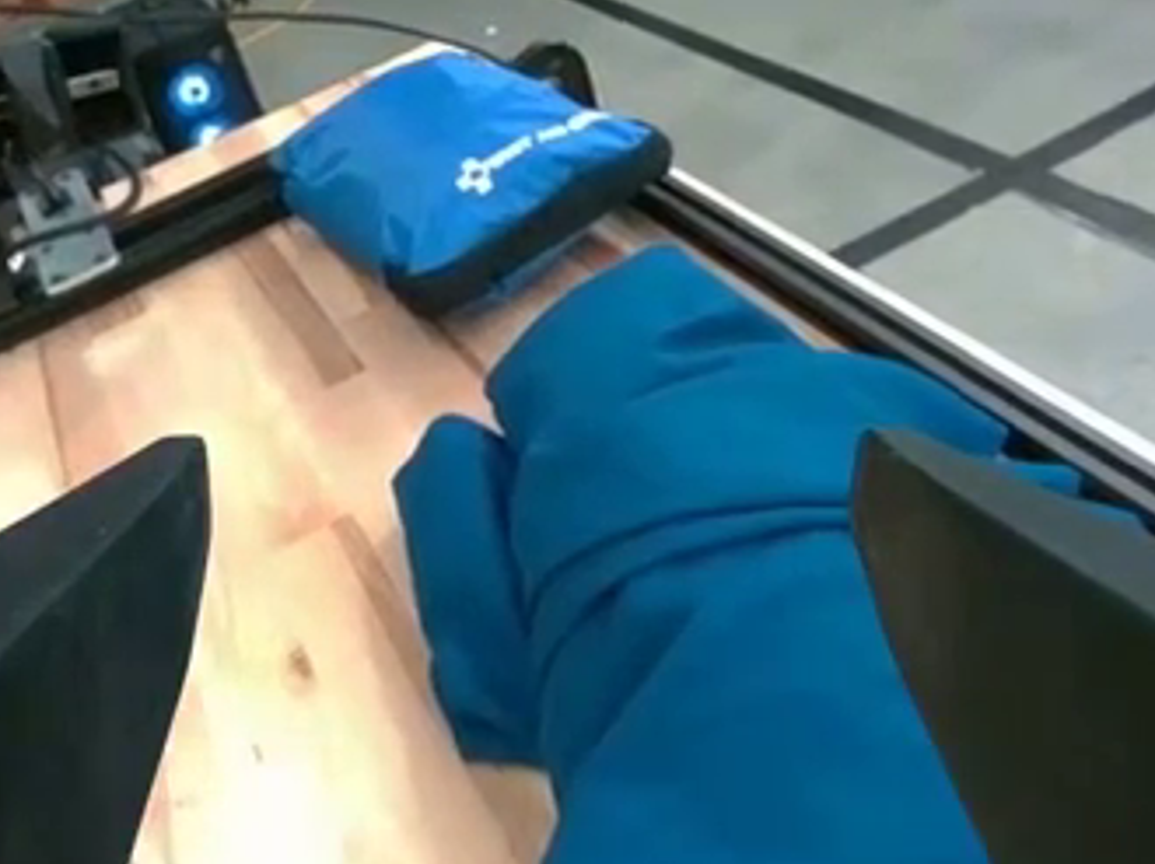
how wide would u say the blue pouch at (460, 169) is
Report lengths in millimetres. Around 149 millimetres, I'd say.
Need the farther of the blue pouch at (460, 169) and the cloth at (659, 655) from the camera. The blue pouch sits farther back.
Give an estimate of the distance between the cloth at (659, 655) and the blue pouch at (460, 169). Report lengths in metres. Approximately 0.326 metres.
